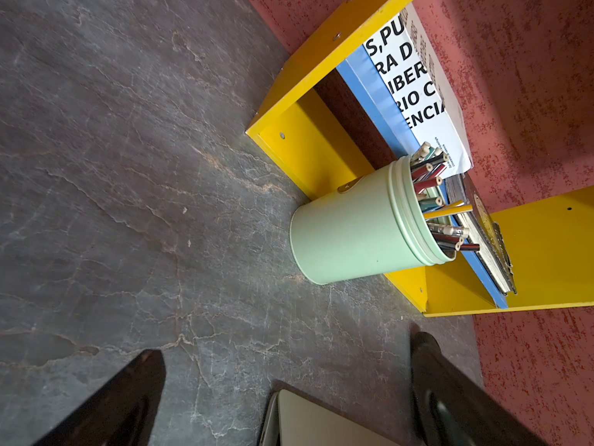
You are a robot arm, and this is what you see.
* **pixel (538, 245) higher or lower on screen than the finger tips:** higher
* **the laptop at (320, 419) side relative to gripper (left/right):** right
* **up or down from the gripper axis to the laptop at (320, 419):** down
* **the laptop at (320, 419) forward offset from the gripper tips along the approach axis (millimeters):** 87
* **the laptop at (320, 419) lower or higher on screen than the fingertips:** lower
